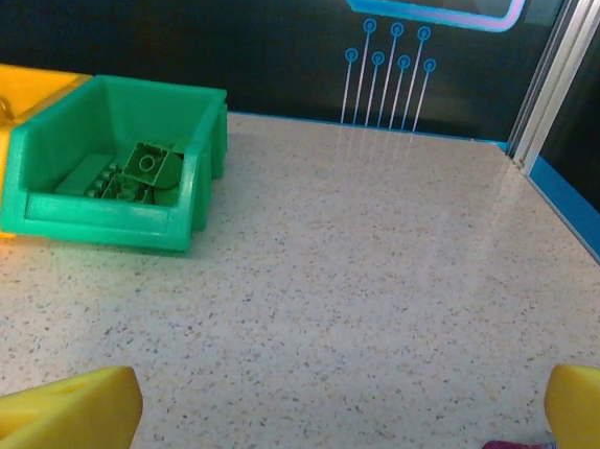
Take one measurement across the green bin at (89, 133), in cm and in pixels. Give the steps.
True span ≈ 17.4 cm
Edge pixels: (9, 148), (222, 175)
Span in pixels = √((222 − 9)² + (175 − 148)²) = 215 px
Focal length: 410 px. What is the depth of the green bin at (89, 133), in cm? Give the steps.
Depth = focal length × true span / span in pixels = 410 × 17.4 / 215 = 33.2 cm
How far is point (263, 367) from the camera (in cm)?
24.3
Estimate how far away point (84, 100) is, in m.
0.34
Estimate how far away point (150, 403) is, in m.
0.22
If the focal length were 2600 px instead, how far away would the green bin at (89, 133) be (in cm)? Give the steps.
Depth = focal length × true span / span in pixels = 2600 × 17.4 / 215 = 210.4 cm
